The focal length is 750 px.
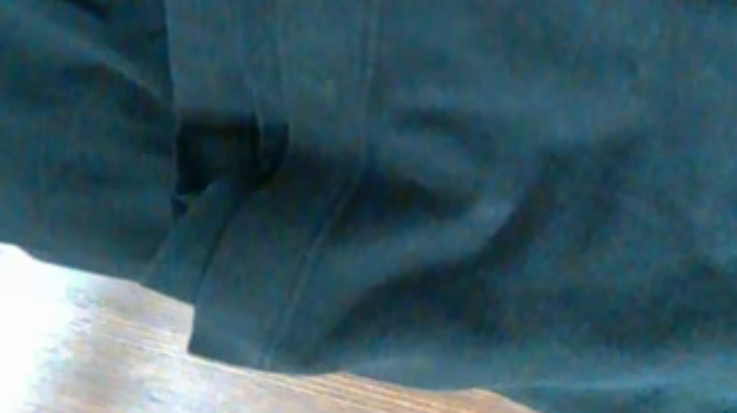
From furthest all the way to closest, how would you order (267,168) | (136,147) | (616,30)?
(136,147) → (267,168) → (616,30)

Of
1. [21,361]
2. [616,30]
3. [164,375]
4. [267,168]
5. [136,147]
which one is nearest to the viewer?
[616,30]

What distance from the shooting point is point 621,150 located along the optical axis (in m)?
0.183

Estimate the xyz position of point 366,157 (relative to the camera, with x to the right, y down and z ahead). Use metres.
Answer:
(0.000, -0.013, 0.205)

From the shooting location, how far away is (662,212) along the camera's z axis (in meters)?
0.183

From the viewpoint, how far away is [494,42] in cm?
17.9

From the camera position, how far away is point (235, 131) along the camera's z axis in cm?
22.2

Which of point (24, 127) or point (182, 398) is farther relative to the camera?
point (182, 398)

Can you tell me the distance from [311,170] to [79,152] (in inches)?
3.30

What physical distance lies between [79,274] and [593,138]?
0.199 meters

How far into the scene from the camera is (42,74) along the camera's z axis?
248 millimetres

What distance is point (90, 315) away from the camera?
295 millimetres

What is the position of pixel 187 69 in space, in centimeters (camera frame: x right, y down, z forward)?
(-4.9, -3.8, 21.3)

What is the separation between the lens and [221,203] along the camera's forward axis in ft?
0.707

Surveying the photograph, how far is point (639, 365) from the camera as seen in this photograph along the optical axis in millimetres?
190

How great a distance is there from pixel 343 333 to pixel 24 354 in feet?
0.557

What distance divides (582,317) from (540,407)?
38 mm

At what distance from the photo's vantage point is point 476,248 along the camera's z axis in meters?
0.199

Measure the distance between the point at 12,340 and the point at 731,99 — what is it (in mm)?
280

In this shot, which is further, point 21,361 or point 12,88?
point 21,361

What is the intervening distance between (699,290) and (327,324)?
0.099 metres

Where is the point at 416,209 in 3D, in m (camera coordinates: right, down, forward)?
(0.014, 0.001, 0.201)

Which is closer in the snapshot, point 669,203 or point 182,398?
point 669,203
